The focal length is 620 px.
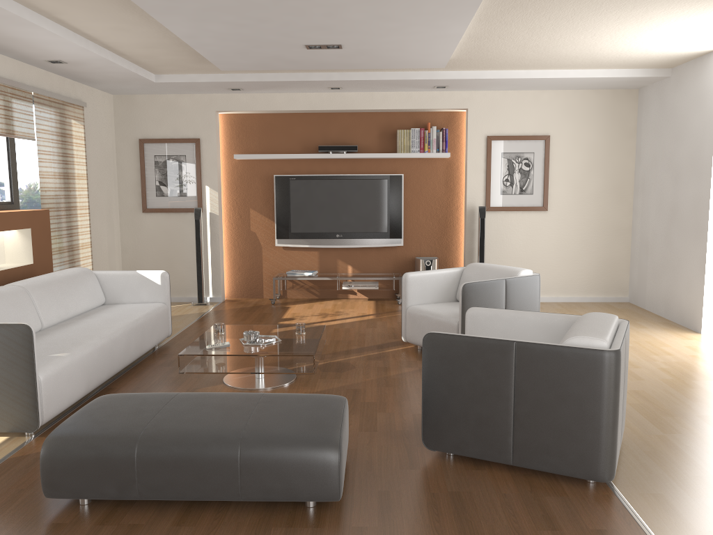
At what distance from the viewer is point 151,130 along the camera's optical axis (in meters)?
7.42

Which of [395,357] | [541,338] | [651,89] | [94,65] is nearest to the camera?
[541,338]

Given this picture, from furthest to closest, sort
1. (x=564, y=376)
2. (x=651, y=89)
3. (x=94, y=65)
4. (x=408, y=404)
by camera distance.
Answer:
(x=651, y=89)
(x=94, y=65)
(x=408, y=404)
(x=564, y=376)

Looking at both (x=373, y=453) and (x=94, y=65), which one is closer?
(x=373, y=453)

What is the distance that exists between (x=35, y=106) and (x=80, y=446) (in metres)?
4.20

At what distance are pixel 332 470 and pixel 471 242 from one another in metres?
5.25

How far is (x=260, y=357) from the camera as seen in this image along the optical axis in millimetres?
4404

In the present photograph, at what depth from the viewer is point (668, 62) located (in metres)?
6.07

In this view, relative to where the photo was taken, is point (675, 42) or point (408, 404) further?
point (675, 42)

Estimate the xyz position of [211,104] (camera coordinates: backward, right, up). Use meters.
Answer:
(-7.36, -1.73, 1.95)

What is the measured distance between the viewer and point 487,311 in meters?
3.65

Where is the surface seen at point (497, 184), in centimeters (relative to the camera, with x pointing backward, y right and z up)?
(-736, 168, 99)

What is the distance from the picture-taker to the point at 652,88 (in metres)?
6.82

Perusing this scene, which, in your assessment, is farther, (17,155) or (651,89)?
(651,89)

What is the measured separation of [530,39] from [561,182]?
102 inches

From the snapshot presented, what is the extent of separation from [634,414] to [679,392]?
0.63 meters

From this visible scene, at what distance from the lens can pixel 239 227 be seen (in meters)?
7.78

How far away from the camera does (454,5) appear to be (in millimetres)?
3894

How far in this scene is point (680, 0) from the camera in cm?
407

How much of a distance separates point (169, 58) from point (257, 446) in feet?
14.4

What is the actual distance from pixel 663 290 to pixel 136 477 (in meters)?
5.81

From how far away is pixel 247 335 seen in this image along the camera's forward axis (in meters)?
4.32

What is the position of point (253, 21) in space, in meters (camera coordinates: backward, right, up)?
(-4.22, -0.70, 1.68)
